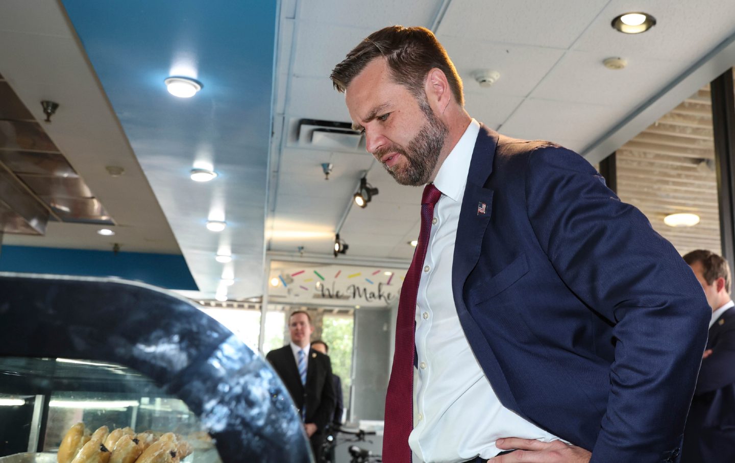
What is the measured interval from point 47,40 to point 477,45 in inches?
85.1

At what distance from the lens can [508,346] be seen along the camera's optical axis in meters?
0.99

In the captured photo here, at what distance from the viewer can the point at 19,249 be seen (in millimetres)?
9086

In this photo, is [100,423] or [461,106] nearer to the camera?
[100,423]

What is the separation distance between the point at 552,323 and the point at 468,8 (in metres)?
2.30

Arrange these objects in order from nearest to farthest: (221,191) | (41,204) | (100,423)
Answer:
(100,423), (221,191), (41,204)

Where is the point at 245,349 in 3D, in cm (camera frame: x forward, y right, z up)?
(65, -11, -11)

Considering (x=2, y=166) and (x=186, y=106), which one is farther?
(x=2, y=166)

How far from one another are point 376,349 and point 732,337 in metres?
6.37

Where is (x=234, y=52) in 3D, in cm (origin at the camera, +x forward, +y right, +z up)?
(289, -56, 75)

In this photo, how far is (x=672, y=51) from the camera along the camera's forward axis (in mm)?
3334

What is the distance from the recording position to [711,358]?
2398mm

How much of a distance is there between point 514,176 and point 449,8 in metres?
2.14

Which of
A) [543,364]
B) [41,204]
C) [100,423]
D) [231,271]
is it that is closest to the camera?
[100,423]

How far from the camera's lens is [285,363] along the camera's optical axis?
208 inches

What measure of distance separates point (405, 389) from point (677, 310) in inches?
18.7

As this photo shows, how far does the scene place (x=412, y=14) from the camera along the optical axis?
308cm

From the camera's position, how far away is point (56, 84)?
13.3 feet

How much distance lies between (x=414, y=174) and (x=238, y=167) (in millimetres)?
3358

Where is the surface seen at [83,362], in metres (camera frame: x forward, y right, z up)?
(0.64, -0.26, -0.12)

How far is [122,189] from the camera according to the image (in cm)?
634

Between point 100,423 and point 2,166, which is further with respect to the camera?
point 2,166

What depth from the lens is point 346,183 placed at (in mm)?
5766
